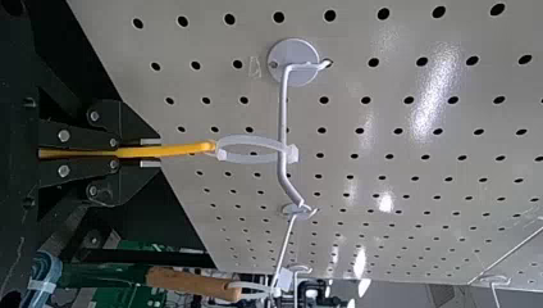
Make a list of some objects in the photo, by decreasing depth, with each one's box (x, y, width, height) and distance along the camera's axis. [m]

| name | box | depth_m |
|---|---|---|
| white metal hook | [288, 263, 24, 45] | 0.422 |
| white metal hook | [479, 275, 32, 33] | 0.399 |
| wooden handle tool | [146, 267, 96, 36] | 0.259 |
| white pegboard | [69, 0, 474, 284] | 0.222 |
| white zip tie | [27, 280, 29, 14] | 0.156 |

